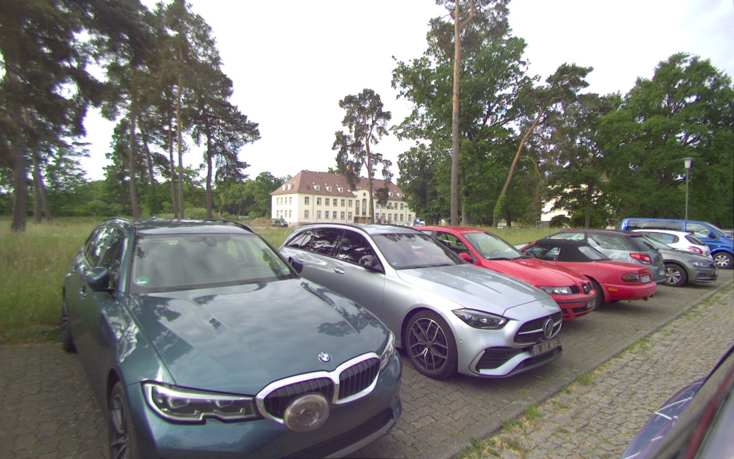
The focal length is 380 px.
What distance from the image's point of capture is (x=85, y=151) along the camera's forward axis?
43.0 meters

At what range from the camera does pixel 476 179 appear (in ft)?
159

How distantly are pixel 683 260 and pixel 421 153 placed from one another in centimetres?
6750

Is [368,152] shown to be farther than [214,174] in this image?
Yes

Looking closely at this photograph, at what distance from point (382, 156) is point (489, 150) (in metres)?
17.2

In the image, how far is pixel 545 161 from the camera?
46.1 metres

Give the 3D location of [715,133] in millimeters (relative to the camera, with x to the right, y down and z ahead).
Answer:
(47416, -11844, 50927)

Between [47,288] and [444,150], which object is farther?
[444,150]

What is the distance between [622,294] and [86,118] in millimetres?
12534

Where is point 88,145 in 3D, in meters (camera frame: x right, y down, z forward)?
(-31.38, -8.77, 43.59)

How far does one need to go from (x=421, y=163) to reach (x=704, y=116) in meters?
43.1

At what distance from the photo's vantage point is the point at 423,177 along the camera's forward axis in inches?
2982

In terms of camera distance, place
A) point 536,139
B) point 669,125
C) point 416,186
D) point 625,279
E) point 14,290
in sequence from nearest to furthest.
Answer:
point 14,290 → point 625,279 → point 536,139 → point 669,125 → point 416,186

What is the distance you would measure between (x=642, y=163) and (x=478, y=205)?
34161mm

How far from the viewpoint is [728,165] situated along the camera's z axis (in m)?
51.5

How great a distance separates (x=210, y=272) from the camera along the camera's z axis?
13.7 feet

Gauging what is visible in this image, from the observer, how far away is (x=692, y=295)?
341 inches

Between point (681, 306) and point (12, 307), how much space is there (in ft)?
35.3

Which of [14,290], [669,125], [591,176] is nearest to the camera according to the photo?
[14,290]

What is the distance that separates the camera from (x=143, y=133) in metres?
41.3

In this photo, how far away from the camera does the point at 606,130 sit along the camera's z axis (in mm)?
54181

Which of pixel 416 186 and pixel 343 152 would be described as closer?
pixel 343 152

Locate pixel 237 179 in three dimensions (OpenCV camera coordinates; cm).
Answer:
(-1507, -537, 4609)
